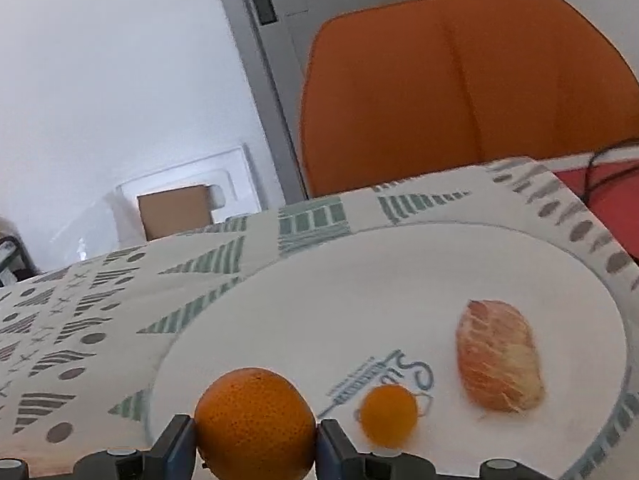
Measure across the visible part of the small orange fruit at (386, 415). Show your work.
Actual size ≈ 2.4 cm
Endpoints: (358, 409), (417, 422)
Size in the image = √((417 - 358)² + (422 - 409)²) = 60 px
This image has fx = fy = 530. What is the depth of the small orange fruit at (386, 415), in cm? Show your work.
Distance from the camera = focal length × actual size / size in the image = 530 × 2.4 / 60 = 21.2 cm
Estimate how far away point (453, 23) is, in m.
0.629
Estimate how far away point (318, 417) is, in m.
0.237
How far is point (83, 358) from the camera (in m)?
0.346
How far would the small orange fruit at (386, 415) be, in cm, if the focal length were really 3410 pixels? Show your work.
Distance from the camera = focal length × actual size / size in the image = 3410 × 2.4 / 60 = 136.4 cm
